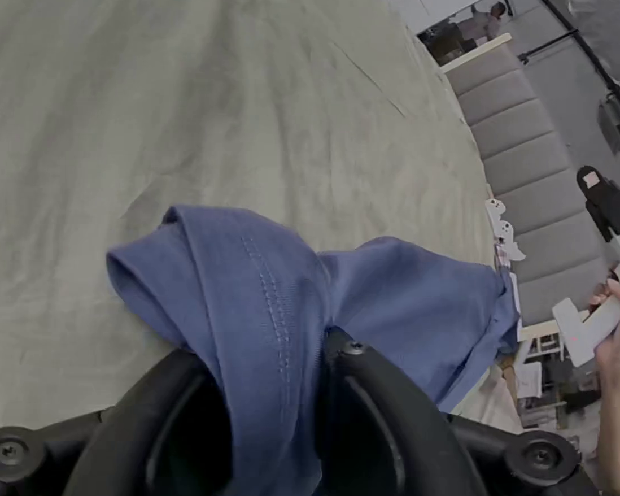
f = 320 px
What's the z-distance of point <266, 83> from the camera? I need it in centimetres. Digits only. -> 18.0
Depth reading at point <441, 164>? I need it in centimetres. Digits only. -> 53.6
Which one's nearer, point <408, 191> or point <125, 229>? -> point <125, 229>
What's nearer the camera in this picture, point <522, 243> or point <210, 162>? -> point <210, 162>
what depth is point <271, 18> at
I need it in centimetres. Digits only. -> 20.9
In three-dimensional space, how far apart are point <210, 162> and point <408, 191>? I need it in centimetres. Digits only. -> 25.5
